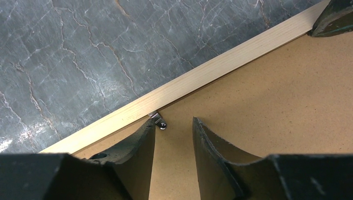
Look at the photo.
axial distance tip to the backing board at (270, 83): 29 mm
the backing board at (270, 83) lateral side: right
